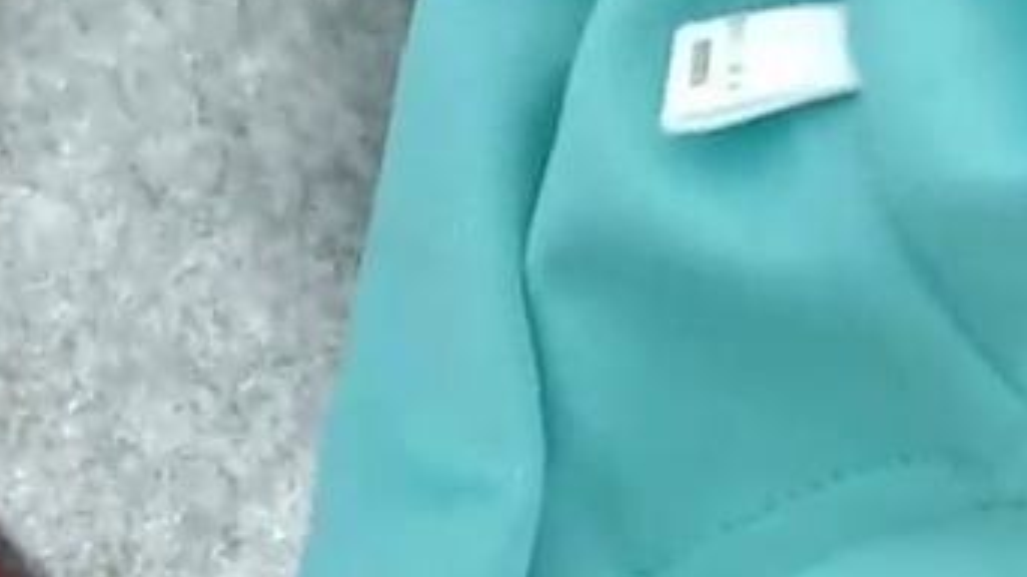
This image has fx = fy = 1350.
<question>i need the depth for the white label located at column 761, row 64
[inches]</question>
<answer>about 5.1 inches</answer>
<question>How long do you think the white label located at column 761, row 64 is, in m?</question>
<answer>about 0.017 meters</answer>
